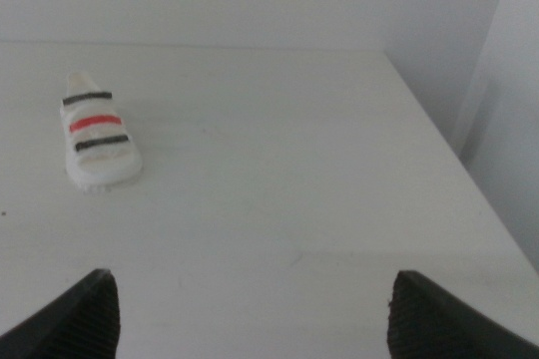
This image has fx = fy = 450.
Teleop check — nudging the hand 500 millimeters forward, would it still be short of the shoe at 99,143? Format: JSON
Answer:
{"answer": false}
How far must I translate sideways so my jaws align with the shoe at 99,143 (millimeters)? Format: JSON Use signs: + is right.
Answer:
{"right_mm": -112}
